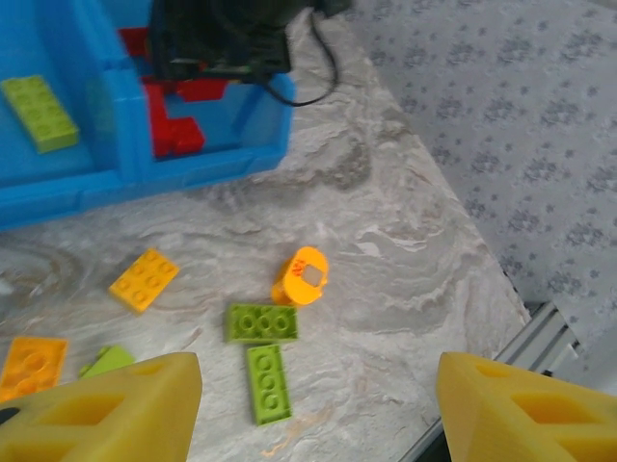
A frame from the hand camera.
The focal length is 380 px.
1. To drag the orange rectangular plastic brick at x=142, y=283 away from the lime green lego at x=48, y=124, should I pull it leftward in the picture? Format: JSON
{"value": "no"}
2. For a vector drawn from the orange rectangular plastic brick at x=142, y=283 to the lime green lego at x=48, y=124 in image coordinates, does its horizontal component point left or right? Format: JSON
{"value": "left"}
